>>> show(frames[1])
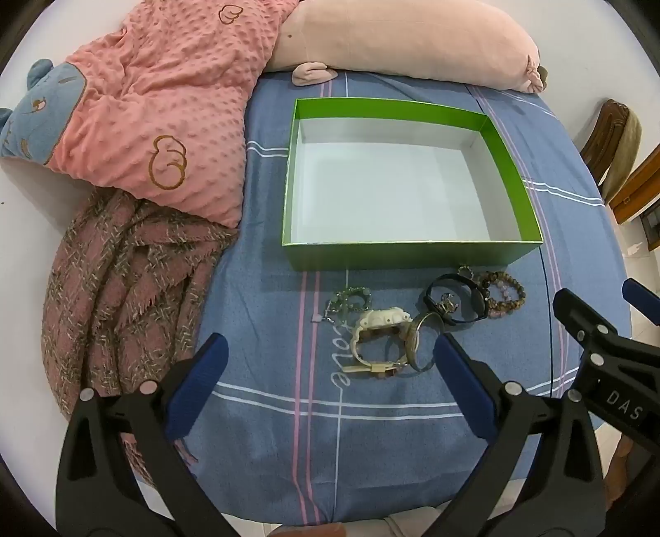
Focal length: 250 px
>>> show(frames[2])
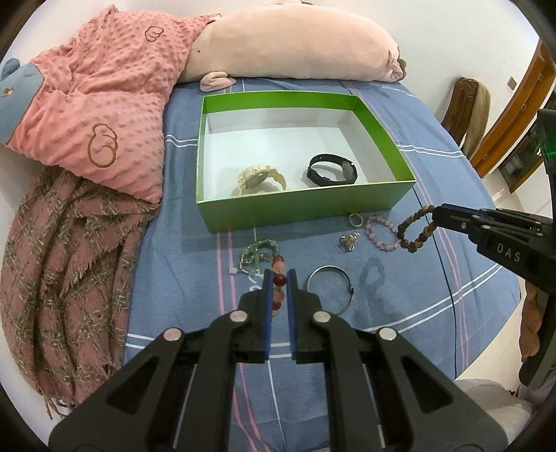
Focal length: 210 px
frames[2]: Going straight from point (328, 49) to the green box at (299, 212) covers 0.445 m.
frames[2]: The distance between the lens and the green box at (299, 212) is 0.257 m.
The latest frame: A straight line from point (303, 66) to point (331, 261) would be 0.458 m long.
